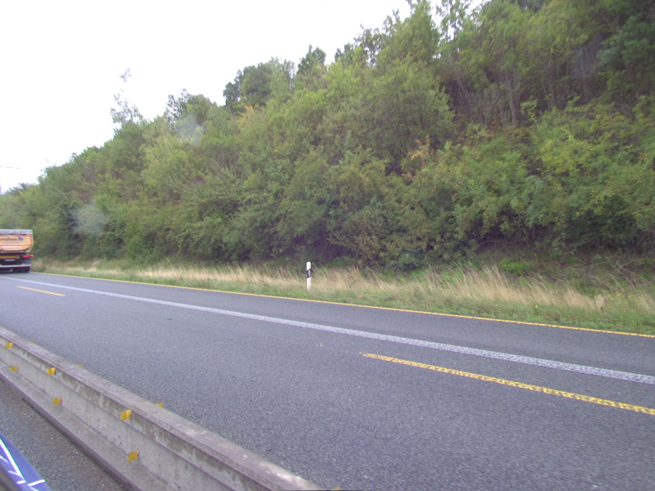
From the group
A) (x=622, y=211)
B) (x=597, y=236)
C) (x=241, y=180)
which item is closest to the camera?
(x=622, y=211)

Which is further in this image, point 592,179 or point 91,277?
point 91,277

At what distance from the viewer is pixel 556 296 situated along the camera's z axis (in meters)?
9.24

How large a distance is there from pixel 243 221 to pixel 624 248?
1358 centimetres

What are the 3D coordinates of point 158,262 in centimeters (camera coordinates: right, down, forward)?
(-1027, 100, 2476)

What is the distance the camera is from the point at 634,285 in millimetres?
9678

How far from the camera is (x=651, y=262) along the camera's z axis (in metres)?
9.78

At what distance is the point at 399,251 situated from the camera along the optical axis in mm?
13736

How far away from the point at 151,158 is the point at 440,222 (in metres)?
25.9

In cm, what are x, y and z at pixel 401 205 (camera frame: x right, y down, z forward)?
(273, -144, 1501)

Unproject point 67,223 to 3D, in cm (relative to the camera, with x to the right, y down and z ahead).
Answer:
(-2235, -183, 3507)

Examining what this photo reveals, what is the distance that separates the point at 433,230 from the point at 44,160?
54495 mm

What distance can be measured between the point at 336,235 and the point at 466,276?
16.1 feet

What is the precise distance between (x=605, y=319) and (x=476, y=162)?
6776 millimetres

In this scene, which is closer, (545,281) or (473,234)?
(545,281)

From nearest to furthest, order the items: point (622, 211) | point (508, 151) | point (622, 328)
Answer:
point (622, 328), point (622, 211), point (508, 151)

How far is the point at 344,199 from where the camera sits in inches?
600

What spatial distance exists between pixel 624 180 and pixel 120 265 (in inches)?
1093

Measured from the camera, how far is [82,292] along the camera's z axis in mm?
15285

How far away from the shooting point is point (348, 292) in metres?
11.8

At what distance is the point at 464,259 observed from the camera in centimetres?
1269

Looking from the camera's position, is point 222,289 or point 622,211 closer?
point 622,211

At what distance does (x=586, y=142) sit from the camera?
10.5 meters
